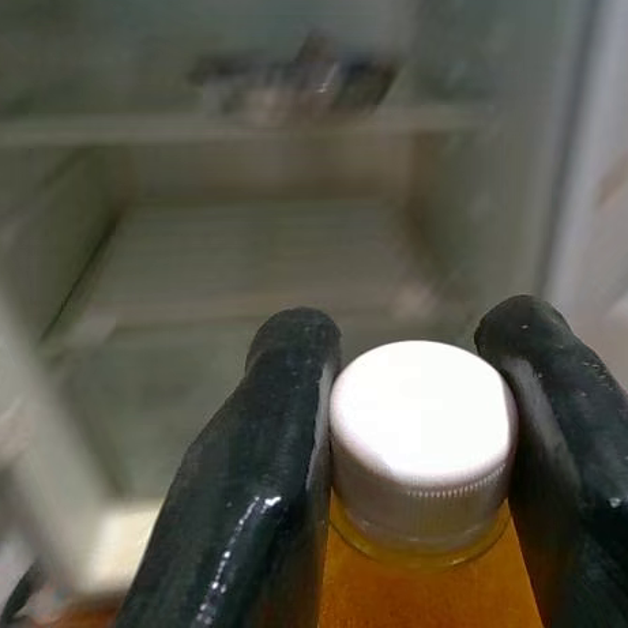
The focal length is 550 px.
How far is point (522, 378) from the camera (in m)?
0.077
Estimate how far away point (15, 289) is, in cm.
43.2
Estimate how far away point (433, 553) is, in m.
0.075
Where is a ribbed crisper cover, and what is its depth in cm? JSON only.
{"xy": [424, 413], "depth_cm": 7.5}
